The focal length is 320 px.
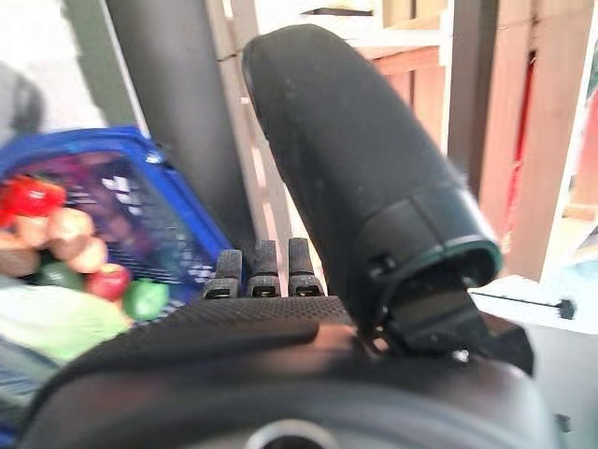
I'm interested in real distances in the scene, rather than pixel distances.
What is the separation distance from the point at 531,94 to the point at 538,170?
0.103 meters

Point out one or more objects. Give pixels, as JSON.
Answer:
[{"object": "basket", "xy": [104, 159]}]

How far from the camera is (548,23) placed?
39.2cm

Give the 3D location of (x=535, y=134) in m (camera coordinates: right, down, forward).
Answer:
(0.347, -0.102, 0.436)

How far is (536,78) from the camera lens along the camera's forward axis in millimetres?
416

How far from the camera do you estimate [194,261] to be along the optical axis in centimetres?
41.1

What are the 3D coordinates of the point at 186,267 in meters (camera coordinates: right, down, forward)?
(-0.118, 0.075, 0.426)

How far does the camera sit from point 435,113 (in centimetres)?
49.6

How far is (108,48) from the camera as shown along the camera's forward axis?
56.9 centimetres

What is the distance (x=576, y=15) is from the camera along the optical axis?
37.1 centimetres

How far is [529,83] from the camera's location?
423 millimetres

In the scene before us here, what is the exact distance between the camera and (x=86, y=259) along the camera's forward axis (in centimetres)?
41.0
